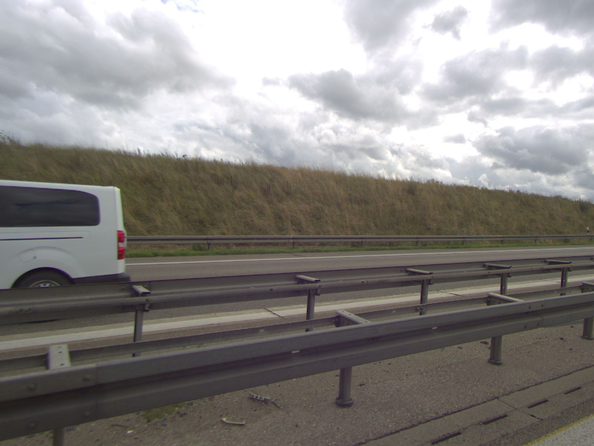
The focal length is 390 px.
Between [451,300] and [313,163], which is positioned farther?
[313,163]

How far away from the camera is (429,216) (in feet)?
113

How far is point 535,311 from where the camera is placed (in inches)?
157

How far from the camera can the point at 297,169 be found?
107 feet

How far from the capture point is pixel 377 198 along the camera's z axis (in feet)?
109

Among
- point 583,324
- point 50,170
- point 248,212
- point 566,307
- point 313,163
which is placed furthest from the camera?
point 313,163

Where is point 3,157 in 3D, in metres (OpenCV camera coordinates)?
(-16.35, -3.51, 22.42)

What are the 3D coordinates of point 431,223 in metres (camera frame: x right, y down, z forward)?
(11.41, 0.00, 32.75)

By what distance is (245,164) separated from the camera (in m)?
30.8

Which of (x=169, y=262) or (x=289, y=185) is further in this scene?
(x=289, y=185)

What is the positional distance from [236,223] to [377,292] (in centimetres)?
311

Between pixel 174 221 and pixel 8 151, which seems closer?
pixel 174 221

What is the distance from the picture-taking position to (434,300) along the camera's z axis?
6902 mm

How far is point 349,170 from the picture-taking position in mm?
38070

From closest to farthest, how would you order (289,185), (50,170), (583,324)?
(583,324) → (50,170) → (289,185)

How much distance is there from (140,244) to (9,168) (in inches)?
812

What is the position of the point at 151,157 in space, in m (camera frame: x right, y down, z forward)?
(-10.14, -4.37, 27.70)

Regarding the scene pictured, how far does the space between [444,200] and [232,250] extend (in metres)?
35.6

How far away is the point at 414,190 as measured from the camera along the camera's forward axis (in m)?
37.5

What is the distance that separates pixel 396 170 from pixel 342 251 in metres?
25.1

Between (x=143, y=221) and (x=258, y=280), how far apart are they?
2.26 meters

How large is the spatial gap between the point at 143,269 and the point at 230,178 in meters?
23.0

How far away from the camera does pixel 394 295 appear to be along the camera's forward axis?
7.38m
